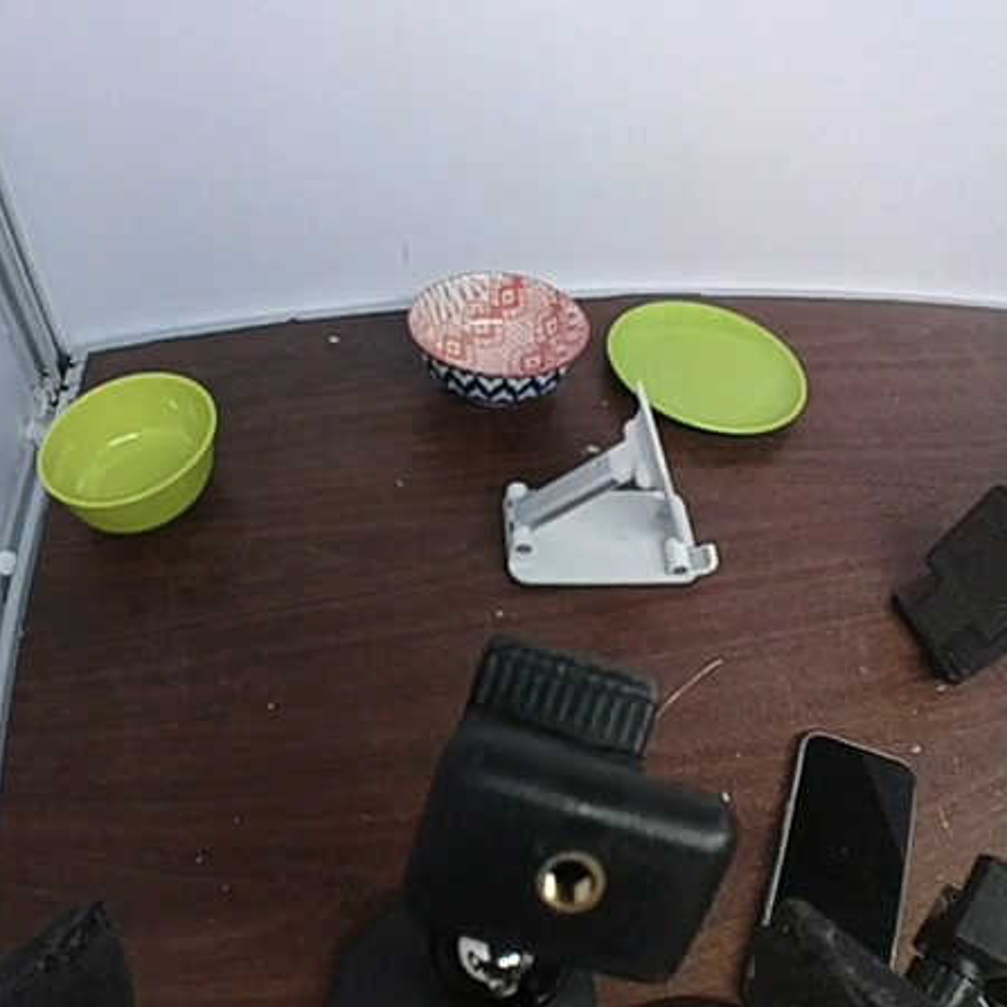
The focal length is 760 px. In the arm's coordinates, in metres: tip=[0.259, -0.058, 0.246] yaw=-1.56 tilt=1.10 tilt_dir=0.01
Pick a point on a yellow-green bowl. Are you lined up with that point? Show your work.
Yellow-green bowl: at (125, 456)
Going straight down, the gripper lands at: (439, 956)
Gap right in the image ≈ -0.206 m
Gap up in the image ≈ 0.325 m
Image right, in the arm's axes = (cos(yaw), sin(yaw)) = (cos(-1.56), sin(-1.56)) = (0.011, -1.000)
Image up, in the arm's axes = (-sin(yaw), cos(yaw)) = (1.000, 0.011)
Move = gap right * image right + gap up * image up = -0.206 * (0.011, -1.000) + 0.325 * (1.000, 0.011) = (0.323, 0.210) m
Target = tip + move = (0.259, -0.058) + (0.323, 0.210) = (0.582, 0.152) m
Distance to move = sqrt(0.323^2 + 0.210^2) = 0.385 m
Lined up (within 0.02 m)? 0.385 >= 0.02, so no
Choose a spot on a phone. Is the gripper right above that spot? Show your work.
Phone: at (850, 805)
Going straight down, the gripper lands at: (439, 956)
Gap right in the image ≈ 0.207 m
Gap up in the image ≈ 0.097 m
Image right, in the arm's axes = (cos(yaw), sin(yaw)) = (cos(-1.56), sin(-1.56)) = (0.011, -1.000)
Image up, in the arm's axes = (-sin(yaw), cos(yaw)) = (1.000, 0.011)
Move = gap right * image right + gap up * image up = 0.207 * (0.011, -1.000) + 0.097 * (1.000, 0.011) = (0.099, -0.206) m
Target = tip + move = (0.259, -0.058) + (0.099, -0.206) = (0.358, -0.264) m
Distance to move = sqrt(0.099^2 + (-0.206)^2) = 0.229 m
Lined up (within 0.02 m)? 0.229 >= 0.02, so no
